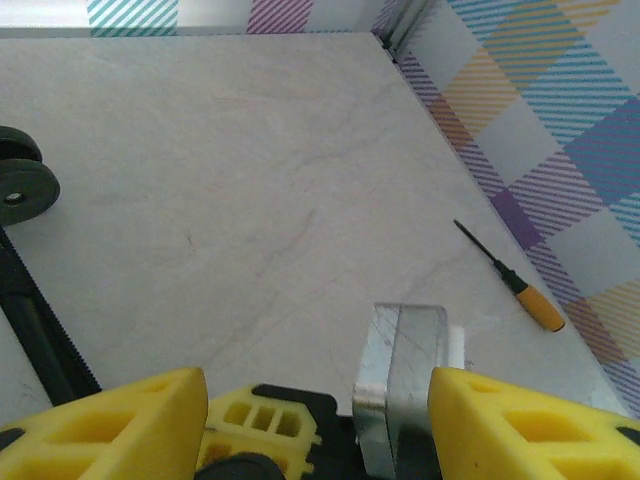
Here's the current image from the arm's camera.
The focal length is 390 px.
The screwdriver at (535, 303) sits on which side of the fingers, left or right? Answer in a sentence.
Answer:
To bring the tool in line with the screwdriver at (535, 303), nudge it right.
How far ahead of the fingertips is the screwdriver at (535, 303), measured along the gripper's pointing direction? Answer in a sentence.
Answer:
Moving straight along its axis, the tool tip reaches the level of the screwdriver at (535, 303) after 284mm.
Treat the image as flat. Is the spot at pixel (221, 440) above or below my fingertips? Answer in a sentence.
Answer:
In the image, the spot at pixel (221, 440) is below the fingertips.
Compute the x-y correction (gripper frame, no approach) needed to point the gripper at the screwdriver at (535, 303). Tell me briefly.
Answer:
Shift 241mm right and 175mm down.
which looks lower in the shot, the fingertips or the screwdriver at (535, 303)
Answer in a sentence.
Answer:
In the shot, the fingertips appear lower than the screwdriver at (535, 303).
